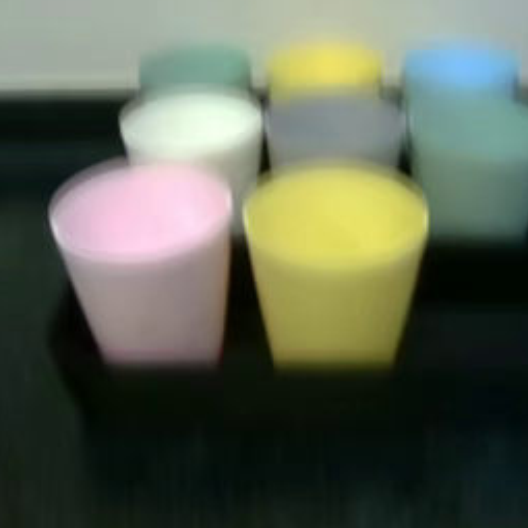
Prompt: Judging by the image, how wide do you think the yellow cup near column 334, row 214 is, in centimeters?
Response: 6.3 cm

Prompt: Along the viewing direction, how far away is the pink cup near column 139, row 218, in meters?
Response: 0.324 m

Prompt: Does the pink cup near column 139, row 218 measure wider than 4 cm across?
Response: Yes

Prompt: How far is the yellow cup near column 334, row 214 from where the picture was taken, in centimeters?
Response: 30.3 cm

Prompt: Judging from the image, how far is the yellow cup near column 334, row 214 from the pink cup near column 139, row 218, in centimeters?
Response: 9.4 cm

